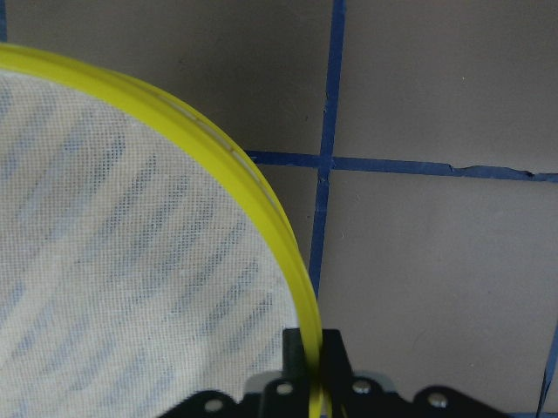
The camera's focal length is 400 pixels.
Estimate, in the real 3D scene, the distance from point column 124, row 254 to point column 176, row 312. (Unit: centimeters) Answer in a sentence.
The segment joining point column 124, row 254 and point column 176, row 312 has a length of 3.2 centimeters.
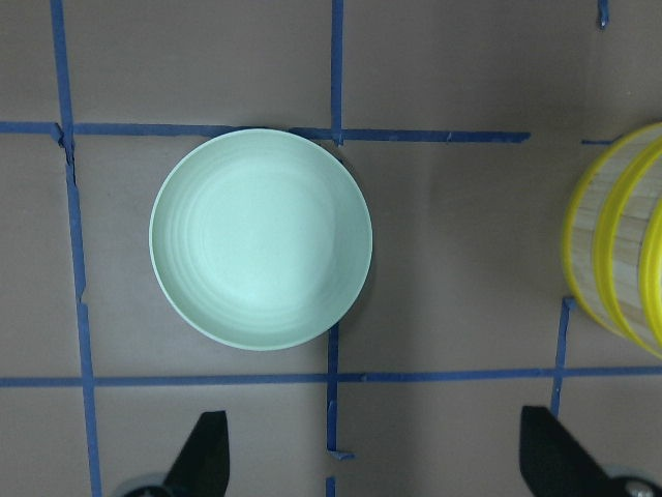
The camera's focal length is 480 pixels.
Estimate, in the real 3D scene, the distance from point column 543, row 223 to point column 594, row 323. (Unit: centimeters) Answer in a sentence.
The segment joining point column 543, row 223 and point column 594, row 323 has a length of 11.8 centimeters.
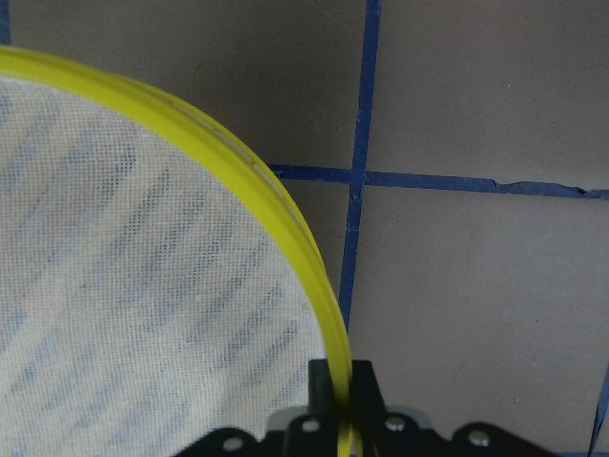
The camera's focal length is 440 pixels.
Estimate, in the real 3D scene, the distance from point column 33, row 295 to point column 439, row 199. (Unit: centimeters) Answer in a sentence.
The segment joining point column 33, row 295 and point column 439, row 199 has a length of 25.8 centimeters.
